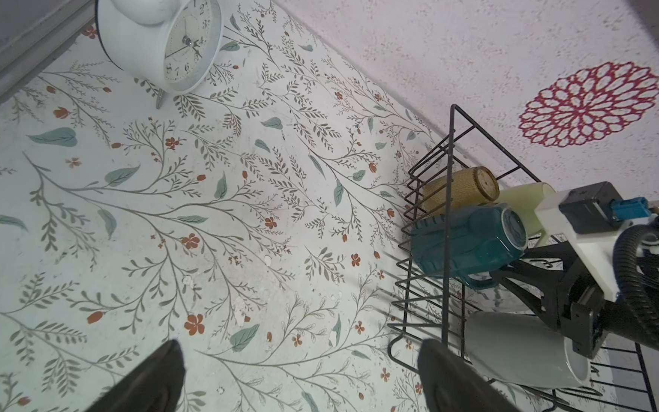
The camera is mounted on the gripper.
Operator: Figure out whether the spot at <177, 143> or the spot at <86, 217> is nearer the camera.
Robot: The spot at <86, 217>
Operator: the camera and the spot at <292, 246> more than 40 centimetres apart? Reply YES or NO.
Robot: NO
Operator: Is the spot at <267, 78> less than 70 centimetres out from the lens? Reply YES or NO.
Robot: YES
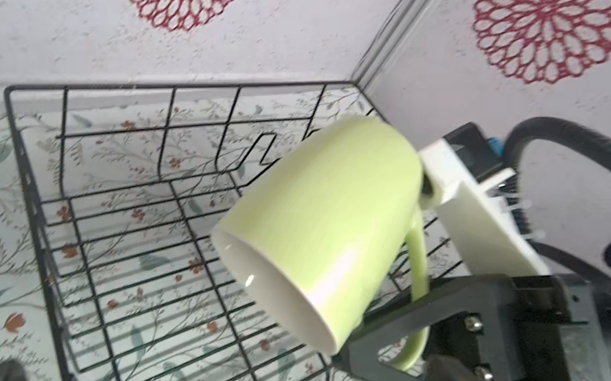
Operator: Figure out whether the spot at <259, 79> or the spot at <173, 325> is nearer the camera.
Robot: The spot at <173, 325>
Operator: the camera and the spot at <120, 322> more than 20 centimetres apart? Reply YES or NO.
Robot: YES
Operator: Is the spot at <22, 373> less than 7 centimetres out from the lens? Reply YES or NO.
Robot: NO
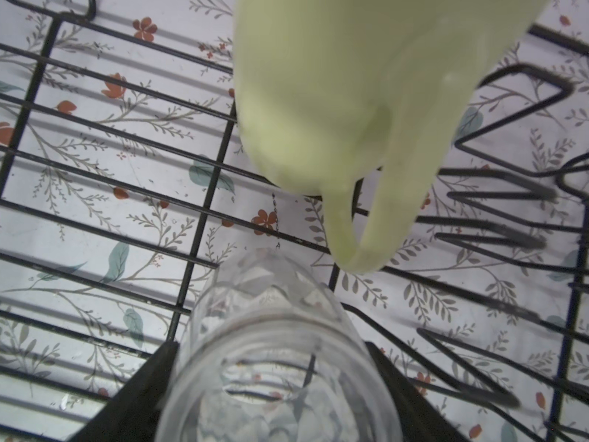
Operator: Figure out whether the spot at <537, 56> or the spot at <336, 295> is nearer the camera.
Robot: The spot at <336, 295>
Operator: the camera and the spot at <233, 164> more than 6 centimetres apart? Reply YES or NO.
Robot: YES
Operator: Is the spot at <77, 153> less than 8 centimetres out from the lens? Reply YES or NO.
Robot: NO
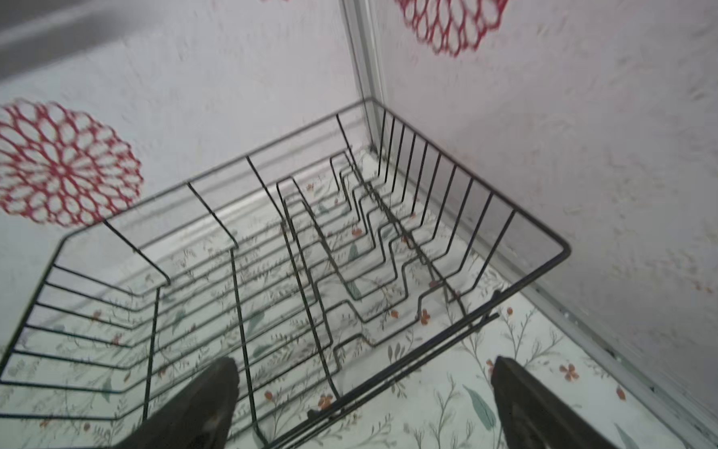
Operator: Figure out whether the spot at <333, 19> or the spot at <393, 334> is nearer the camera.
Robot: The spot at <393, 334>
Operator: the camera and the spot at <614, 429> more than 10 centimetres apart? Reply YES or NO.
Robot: YES
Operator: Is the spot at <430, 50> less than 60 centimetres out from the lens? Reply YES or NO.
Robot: YES
